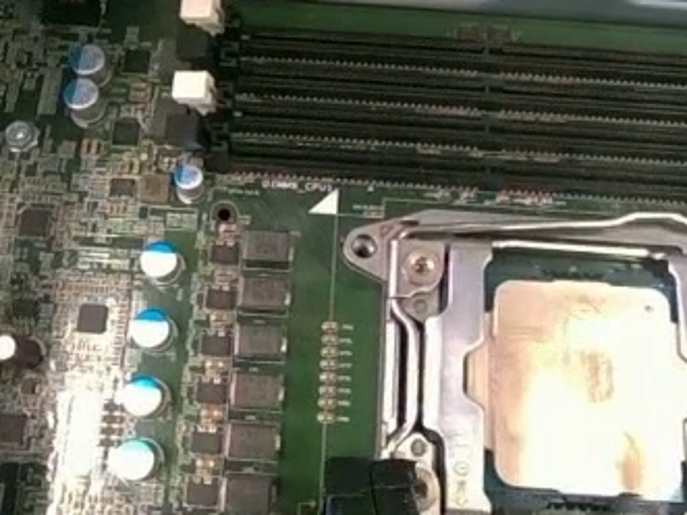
| depth reading for the surface at x=474, y=356 | 17.8cm. |
| estimated 3D distance, the surface at x=254, y=152 to the cpu cover at x=434, y=360 | 6.1cm. |
| measured depth of the cpu cover at x=434, y=360 | 17.8cm. |
